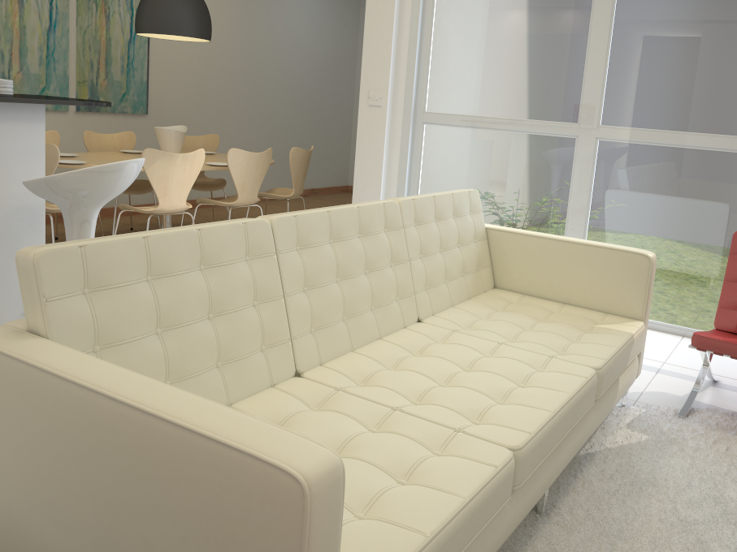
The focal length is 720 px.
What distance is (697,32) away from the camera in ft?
13.8

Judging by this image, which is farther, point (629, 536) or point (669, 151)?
point (669, 151)

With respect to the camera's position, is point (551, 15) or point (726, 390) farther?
point (551, 15)

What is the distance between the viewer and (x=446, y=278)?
316 cm

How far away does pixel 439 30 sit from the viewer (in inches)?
201

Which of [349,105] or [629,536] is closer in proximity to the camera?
[629,536]

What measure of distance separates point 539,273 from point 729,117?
182cm

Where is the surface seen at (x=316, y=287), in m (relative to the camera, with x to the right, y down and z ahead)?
(-0.17, 0.04, 2.38)

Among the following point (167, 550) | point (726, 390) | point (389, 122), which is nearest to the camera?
point (167, 550)

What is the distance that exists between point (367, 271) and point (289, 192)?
3997 mm

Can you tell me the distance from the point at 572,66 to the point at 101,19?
4432mm

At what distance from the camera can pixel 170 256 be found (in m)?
1.88

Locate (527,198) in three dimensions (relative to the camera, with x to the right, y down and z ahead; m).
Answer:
(1.11, -0.54, 4.97)

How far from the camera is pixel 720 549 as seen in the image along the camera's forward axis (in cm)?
228

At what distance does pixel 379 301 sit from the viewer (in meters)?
2.68

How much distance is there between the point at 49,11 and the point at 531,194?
445cm

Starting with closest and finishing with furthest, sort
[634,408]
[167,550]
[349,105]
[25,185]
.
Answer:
[167,550] → [25,185] → [634,408] → [349,105]

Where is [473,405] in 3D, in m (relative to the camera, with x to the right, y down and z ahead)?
(0.31, 0.38, 2.15)

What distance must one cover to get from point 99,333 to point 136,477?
491mm

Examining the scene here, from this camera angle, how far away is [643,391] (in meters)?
3.59

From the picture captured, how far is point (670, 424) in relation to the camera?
3.19 m

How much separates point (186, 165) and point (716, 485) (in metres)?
3.76

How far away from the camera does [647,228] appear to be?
457cm
